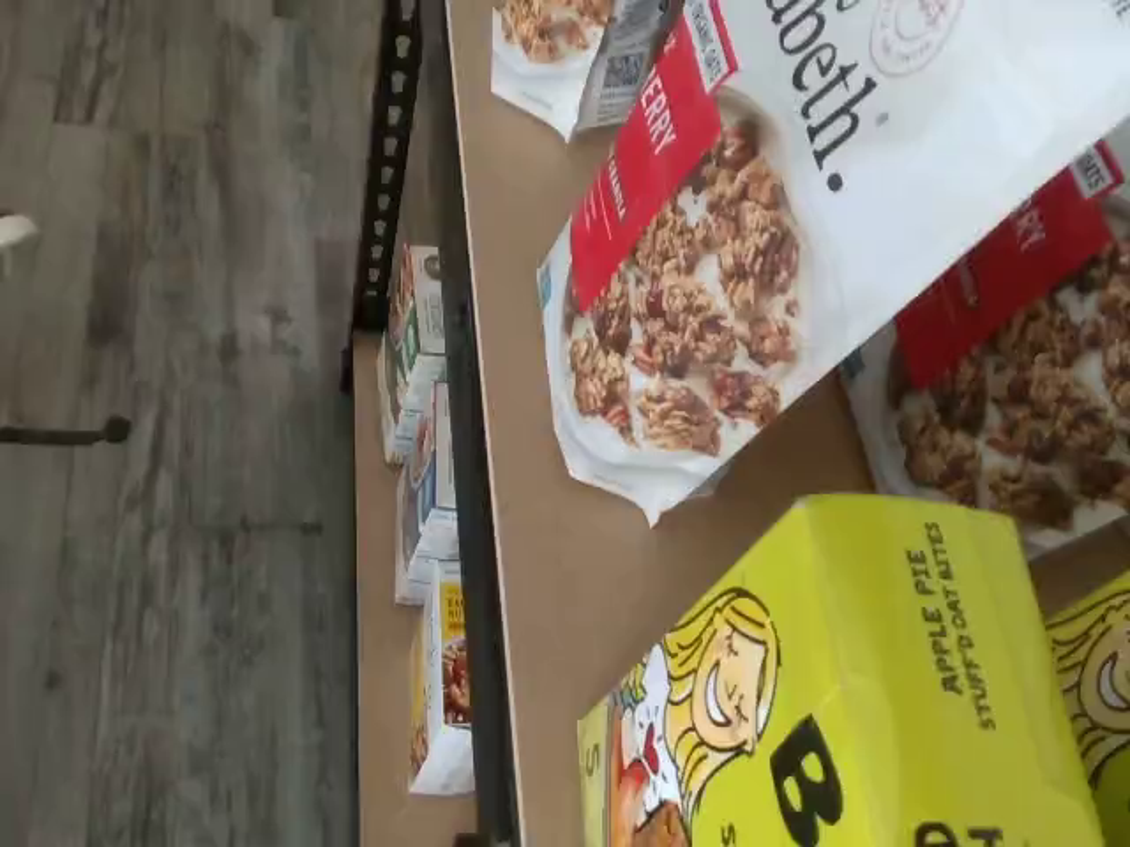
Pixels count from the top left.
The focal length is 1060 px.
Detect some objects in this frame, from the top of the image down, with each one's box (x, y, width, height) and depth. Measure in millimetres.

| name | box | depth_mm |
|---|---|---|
| white granola bag | [539, 0, 591, 522] | 273 |
| white granola bag | [491, 0, 183, 139] | 440 |
| white granola bag | [840, 132, 290, 424] | 346 |
| small white cereal box | [388, 245, 59, 194] | 956 |
| small white cereal box | [401, 383, 58, 199] | 879 |
| yellow snack box | [579, 496, 523, 351] | 189 |
| small white cereal box | [410, 563, 65, 233] | 823 |

